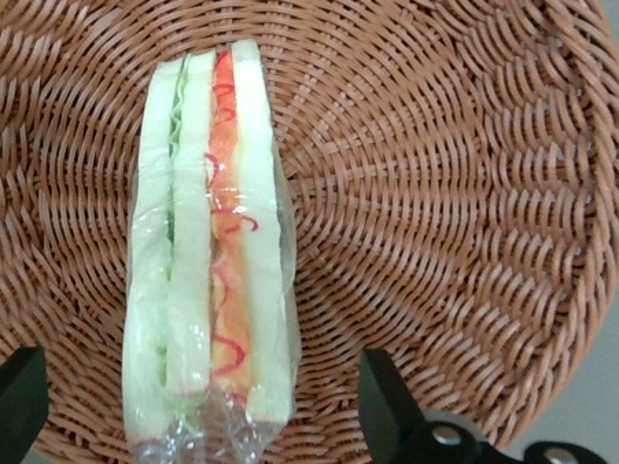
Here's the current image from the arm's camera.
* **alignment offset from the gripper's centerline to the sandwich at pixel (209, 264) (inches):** right 0.0; up 1.1
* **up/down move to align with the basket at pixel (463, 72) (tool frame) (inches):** up 3.6
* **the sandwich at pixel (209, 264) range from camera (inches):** 6.6
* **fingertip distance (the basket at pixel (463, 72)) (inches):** 6.6
